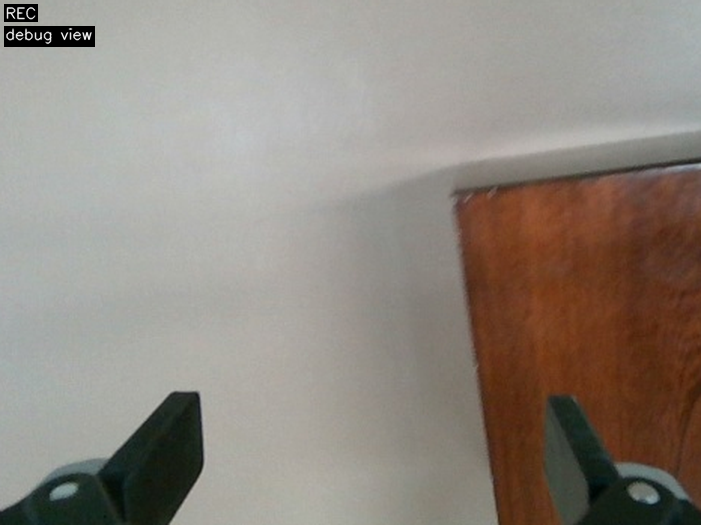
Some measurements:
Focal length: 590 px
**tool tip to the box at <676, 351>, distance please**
Something like 26.5 cm.

